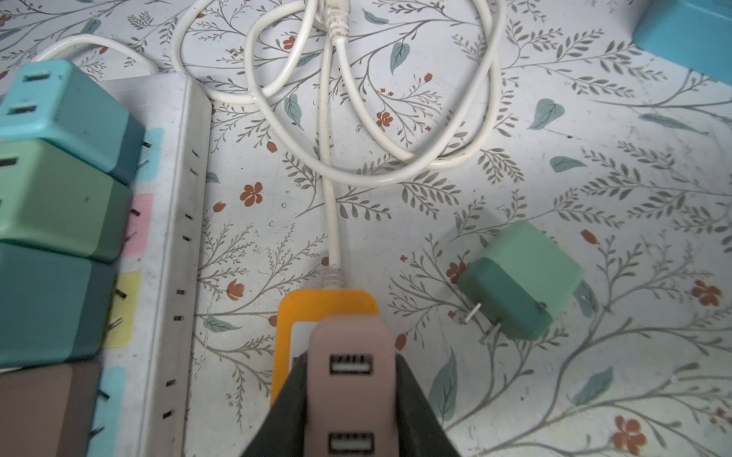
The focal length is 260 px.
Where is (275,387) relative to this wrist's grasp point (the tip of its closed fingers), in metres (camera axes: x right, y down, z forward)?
(-0.034, 0.013, 0.013)

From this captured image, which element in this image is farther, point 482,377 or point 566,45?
point 566,45

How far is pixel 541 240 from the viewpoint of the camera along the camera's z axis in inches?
5.31

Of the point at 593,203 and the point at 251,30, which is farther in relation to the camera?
the point at 251,30

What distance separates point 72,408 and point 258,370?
74 mm

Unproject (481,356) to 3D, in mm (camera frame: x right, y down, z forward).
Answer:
(71, 69, 143)

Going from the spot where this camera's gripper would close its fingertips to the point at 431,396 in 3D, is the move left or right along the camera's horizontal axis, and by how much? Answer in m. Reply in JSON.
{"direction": "right", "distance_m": 0.041}

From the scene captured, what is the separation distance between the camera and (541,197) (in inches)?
6.66

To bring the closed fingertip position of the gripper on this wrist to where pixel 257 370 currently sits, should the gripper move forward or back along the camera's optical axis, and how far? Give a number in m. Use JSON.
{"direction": "forward", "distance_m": 0.051}

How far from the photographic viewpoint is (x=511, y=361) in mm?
141

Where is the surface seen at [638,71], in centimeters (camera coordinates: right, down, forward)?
(21.7, -10.9, 19.6)

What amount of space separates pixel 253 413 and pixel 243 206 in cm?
11.5

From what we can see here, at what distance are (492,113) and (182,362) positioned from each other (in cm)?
24.8

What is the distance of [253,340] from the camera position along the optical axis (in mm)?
151

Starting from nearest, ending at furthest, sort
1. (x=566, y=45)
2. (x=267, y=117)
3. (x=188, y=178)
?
(x=188, y=178), (x=267, y=117), (x=566, y=45)

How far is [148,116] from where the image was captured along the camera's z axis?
165 mm

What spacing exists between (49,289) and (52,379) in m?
0.033

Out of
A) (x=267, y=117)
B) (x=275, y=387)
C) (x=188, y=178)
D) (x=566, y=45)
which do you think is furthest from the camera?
(x=566, y=45)

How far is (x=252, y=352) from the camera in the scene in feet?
0.489

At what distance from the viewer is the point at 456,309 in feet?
0.495

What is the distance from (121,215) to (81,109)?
50 millimetres

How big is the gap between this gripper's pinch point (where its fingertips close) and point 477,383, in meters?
0.085

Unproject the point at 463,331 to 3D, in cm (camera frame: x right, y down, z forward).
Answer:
(6.3, 5.7, 14.7)

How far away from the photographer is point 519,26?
21.5 cm

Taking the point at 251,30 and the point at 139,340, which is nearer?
the point at 139,340

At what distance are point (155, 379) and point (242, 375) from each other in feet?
0.133

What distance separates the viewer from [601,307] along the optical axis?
0.484 ft
